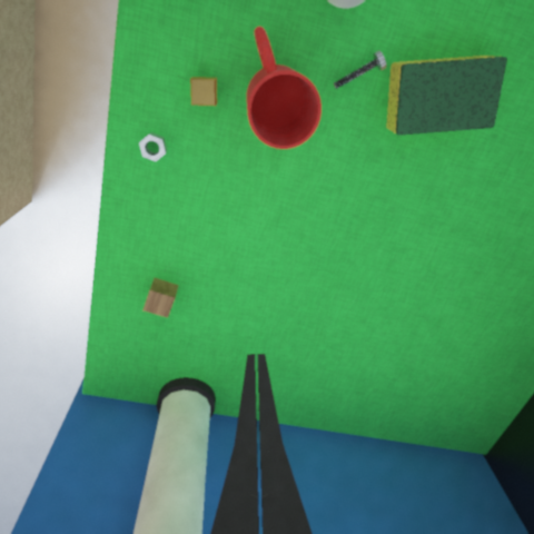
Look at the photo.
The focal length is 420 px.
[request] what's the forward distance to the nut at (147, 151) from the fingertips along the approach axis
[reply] 35 cm.
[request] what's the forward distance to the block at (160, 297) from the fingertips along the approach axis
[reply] 33 cm.
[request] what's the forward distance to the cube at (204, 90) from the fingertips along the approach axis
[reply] 33 cm.
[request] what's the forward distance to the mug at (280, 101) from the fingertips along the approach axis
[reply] 35 cm.
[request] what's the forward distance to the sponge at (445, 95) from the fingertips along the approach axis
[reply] 32 cm.
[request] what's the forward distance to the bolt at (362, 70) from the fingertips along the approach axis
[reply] 34 cm.
